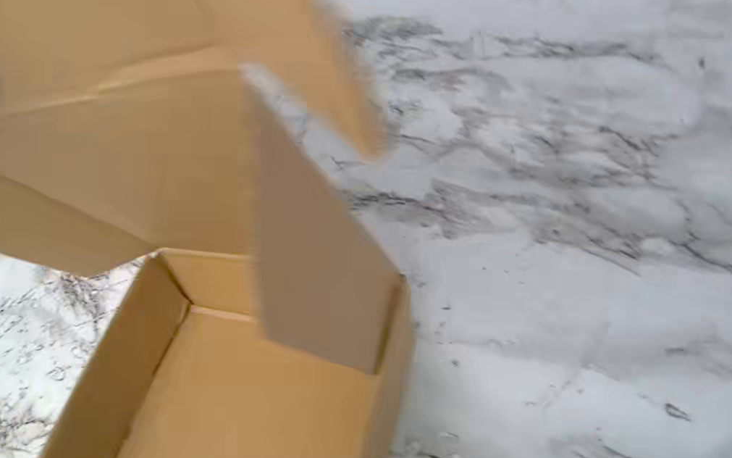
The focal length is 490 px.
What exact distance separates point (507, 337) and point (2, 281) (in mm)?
387

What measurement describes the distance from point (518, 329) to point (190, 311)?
0.187 m

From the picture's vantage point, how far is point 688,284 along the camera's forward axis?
29.1cm

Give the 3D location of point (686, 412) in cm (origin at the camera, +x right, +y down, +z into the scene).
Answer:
(13.1, 7.6, 25.0)

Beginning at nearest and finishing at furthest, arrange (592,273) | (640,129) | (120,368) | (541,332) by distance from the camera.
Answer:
(120,368)
(541,332)
(592,273)
(640,129)

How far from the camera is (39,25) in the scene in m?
0.082

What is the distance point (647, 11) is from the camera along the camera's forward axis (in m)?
0.436

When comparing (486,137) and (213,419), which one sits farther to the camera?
(486,137)

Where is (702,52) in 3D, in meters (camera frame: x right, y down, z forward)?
(0.199, -0.098, 0.400)

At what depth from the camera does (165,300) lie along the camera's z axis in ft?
0.897

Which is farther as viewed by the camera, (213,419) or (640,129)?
(640,129)

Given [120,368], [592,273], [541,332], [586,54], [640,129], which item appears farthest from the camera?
[586,54]

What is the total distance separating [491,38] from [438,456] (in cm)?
32.0

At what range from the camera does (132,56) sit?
0.291 feet

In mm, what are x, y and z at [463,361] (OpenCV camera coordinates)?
(47, 66, 272)

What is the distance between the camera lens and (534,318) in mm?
286

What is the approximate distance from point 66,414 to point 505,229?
26.7 centimetres

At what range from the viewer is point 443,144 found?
14.98 inches

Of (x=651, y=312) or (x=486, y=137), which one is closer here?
(x=651, y=312)

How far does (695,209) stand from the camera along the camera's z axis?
320mm

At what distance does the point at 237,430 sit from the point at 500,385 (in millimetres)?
135

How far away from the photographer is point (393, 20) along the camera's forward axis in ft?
1.627
